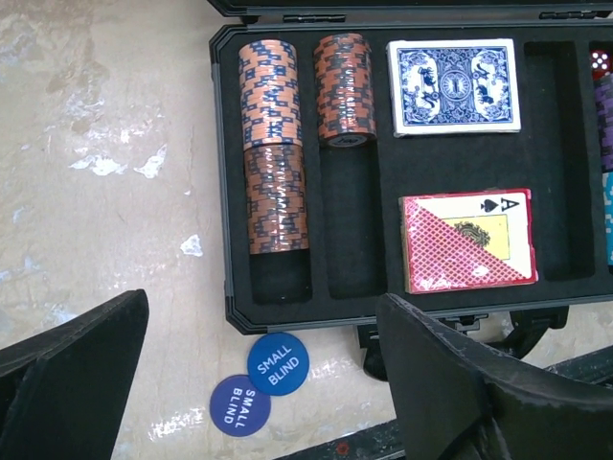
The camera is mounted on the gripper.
How far is the blue card deck near (453, 76) from me, looking through this camera? Round it. Tell me briefly.
Depth: 11 inches.
The blue card deck near (453, 76): how wide? Round it. Tell me briefly.
It's about 4 inches across.
